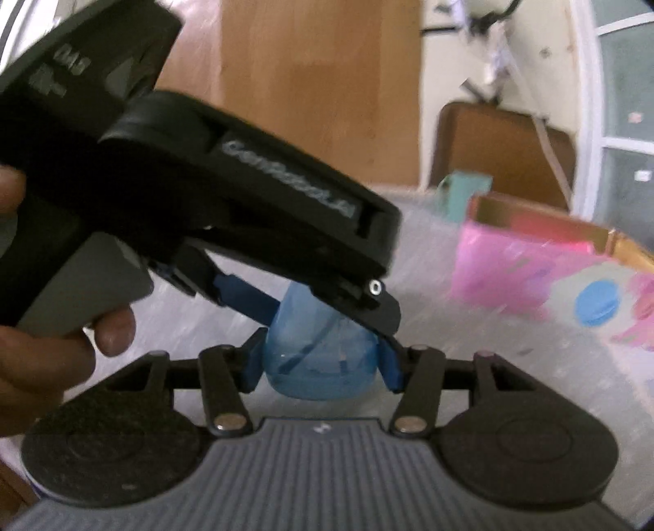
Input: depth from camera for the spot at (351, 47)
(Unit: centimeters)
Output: 48.2 centimeters
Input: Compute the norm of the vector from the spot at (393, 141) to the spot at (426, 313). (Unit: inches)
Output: 16.9 inches
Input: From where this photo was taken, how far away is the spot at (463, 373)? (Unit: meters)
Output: 0.080 meters
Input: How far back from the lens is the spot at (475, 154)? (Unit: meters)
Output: 0.513 meters
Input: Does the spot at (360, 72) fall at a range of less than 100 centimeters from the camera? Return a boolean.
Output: true
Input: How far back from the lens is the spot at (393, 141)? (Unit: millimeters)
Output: 553 millimeters
